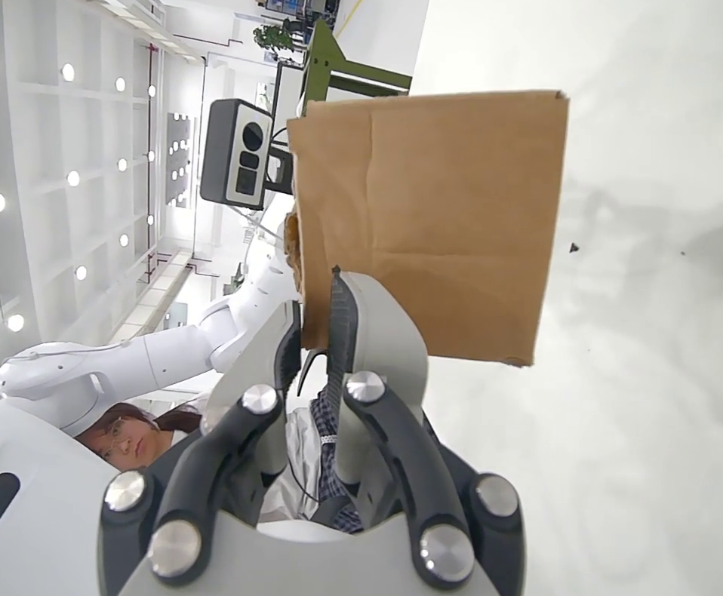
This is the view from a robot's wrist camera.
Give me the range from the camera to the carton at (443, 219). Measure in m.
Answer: 0.127 metres.
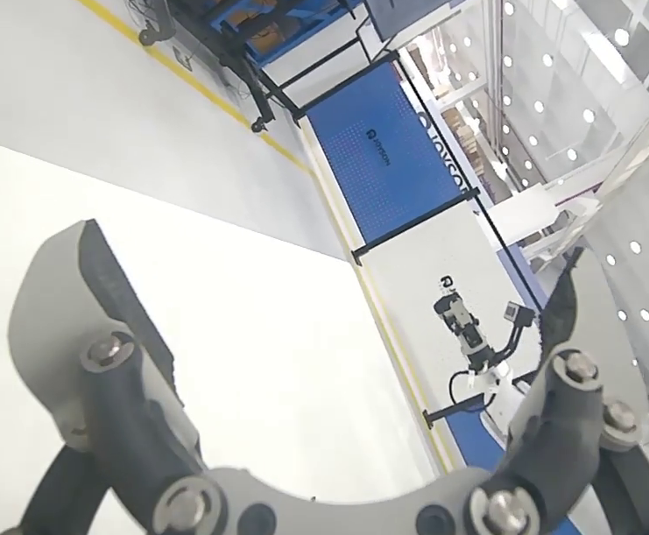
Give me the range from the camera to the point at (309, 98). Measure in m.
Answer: 3.873 metres.
